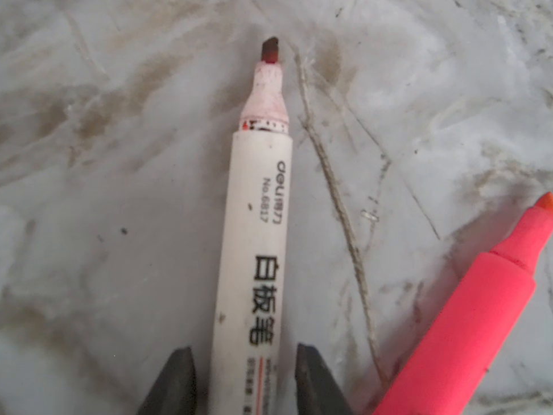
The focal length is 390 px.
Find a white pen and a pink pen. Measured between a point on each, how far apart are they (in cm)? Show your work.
White pen: at (253, 257), depth ~ 9.0 cm
Pink pen: at (469, 328), depth ~ 9.9 cm
Difference in the image plane ~ 5.9 cm
Depth difference = 9.9 - 9.0 = 0.9 cm
Straight-line distance = sqrt(difference in the image plane**2 + depth difference**2) = sqrt(5.9**2 + 0.9**2) = 6.0 cm
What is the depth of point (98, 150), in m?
0.101
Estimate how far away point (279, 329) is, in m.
0.094
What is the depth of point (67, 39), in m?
0.103
